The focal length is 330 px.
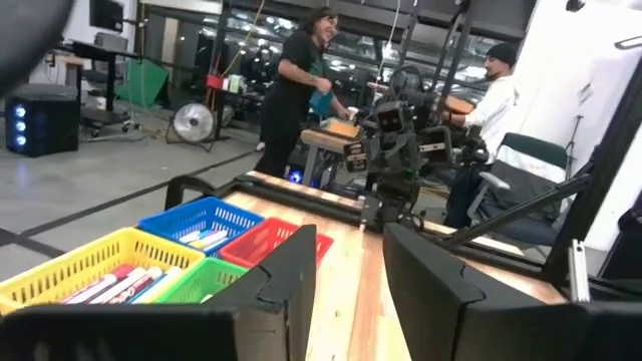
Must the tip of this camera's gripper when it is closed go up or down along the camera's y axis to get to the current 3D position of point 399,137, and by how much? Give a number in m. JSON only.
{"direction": "up", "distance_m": 0.096}

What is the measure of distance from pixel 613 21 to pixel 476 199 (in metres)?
2.75

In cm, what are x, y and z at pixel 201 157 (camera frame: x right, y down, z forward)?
(-150.6, -31.6, 400.7)

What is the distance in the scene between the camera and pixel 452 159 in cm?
53.0

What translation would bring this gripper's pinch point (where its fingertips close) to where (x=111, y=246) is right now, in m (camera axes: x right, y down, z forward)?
(-0.258, 0.055, 0.268)

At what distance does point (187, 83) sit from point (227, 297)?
5417 mm

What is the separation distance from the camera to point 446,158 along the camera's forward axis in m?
0.53

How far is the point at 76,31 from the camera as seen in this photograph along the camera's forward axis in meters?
3.87

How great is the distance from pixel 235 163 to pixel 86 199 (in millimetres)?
1874

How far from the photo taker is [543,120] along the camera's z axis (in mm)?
3556

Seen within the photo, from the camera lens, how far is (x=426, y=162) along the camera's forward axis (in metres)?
0.55

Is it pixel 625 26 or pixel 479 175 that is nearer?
pixel 479 175

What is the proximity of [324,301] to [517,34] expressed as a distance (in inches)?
165.72

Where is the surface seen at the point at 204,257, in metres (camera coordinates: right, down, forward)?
(-0.138, 0.086, 0.377)

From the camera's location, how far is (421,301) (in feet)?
0.25

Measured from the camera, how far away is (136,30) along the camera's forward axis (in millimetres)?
4752

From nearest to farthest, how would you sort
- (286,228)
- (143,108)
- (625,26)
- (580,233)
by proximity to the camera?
(286,228), (580,233), (625,26), (143,108)

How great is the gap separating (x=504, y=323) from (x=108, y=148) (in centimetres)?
430.6

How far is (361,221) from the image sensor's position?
2.384ft

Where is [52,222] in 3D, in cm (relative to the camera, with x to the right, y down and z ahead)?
(-169.6, 24.2, 201.5)

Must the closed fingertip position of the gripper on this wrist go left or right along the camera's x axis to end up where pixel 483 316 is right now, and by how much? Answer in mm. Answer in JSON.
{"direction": "right", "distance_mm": 17}

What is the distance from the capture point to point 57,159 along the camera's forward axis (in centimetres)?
299.2

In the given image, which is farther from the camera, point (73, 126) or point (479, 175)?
point (73, 126)

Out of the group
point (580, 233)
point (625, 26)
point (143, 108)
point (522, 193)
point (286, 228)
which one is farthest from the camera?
point (143, 108)

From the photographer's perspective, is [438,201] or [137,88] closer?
[438,201]

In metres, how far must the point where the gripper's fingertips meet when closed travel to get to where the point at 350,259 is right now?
0.49

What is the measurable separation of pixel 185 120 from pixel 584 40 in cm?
479.0
